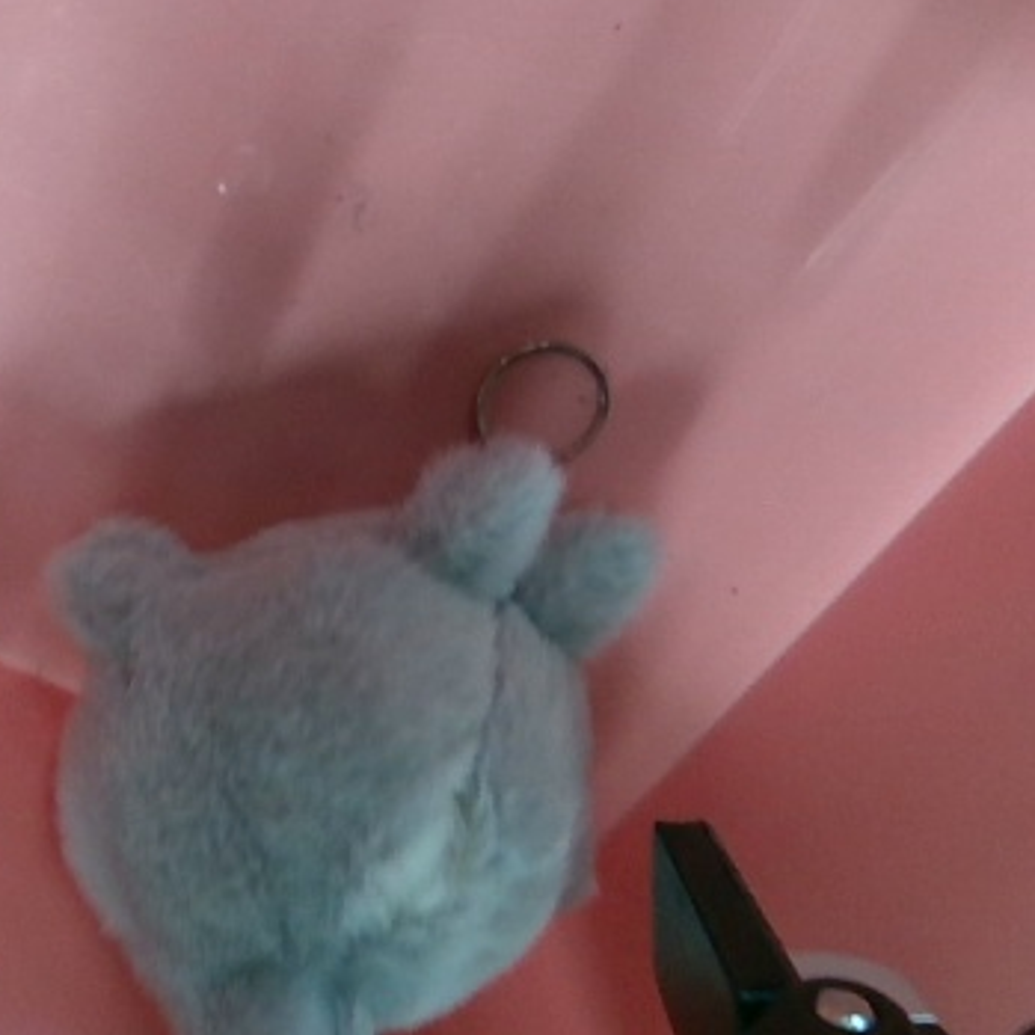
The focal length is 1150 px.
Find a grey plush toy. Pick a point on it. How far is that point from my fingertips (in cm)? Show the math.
Where the fingertips would meet: at (313, 843), depth ≈ 16.4 cm
Grey plush toy: at (327, 822), depth ≈ 16.5 cm
Ahead = object depth − fingertip depth = 16.5 − 16.4 = 0.1 cm
Right of the fingertips ≈ 0.2 cm
Down from the fingertips ≈ -0.2 cm
Straight-line distance = √(ahead² + right² + down²) = √(0.1² + 0.2² + (-0.2)²) = 0.3 cm
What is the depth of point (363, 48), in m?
0.18
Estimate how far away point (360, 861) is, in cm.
16.5
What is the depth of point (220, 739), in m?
0.17
